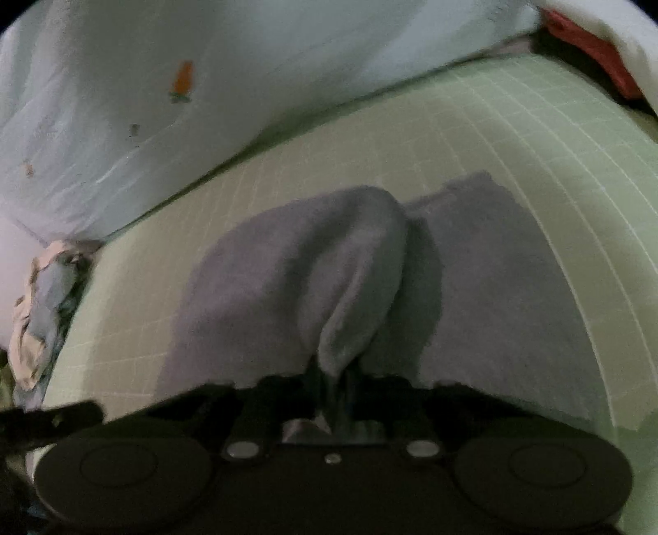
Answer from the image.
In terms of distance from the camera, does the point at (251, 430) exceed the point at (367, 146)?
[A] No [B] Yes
[A]
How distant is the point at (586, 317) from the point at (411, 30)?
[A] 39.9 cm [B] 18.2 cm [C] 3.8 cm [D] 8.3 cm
[A]
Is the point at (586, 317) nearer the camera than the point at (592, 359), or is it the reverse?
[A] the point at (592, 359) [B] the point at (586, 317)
[A]
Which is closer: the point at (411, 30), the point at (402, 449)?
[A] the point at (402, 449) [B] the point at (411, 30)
[A]
